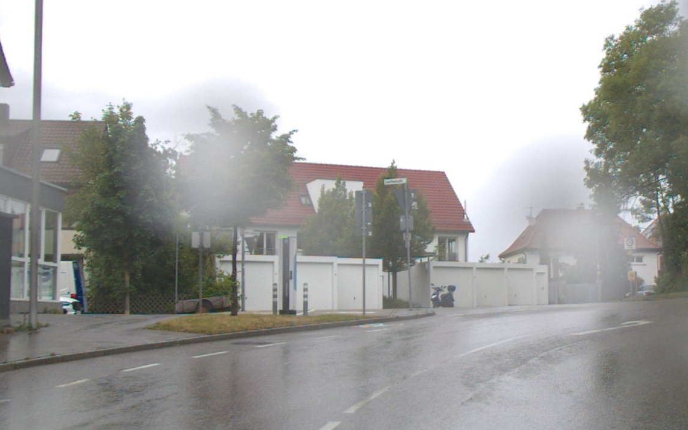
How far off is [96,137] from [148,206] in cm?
714

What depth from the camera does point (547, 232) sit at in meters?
74.5

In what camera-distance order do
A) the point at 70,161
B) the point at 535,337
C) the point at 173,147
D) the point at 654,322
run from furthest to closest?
the point at 173,147 > the point at 70,161 > the point at 654,322 > the point at 535,337

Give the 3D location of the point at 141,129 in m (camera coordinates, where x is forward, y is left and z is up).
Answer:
(40.30, 8.10, 3.27)

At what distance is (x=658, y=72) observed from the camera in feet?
133

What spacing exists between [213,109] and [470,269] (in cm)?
3659

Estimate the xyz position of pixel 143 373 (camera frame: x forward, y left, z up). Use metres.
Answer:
(12.77, 2.55, -1.93)

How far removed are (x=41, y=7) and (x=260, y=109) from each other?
5406 mm

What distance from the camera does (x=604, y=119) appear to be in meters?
46.5

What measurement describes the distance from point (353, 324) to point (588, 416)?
44.2ft

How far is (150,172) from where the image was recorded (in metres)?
40.3

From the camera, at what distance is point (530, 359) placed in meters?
13.4

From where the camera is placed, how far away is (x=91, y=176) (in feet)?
147

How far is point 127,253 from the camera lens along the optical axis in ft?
130

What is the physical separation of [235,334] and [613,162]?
110 ft

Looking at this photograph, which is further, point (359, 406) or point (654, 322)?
point (654, 322)

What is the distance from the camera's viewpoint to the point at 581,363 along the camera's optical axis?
13001 millimetres

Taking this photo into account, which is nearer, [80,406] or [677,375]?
[80,406]

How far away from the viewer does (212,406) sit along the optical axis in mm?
9621

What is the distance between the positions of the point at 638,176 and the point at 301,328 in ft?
103

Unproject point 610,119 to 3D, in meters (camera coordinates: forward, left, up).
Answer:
(44.96, -12.53, 4.28)

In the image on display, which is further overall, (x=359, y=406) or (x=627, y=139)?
(x=627, y=139)

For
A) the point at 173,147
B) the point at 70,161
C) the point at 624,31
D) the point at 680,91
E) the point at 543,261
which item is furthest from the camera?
the point at 543,261
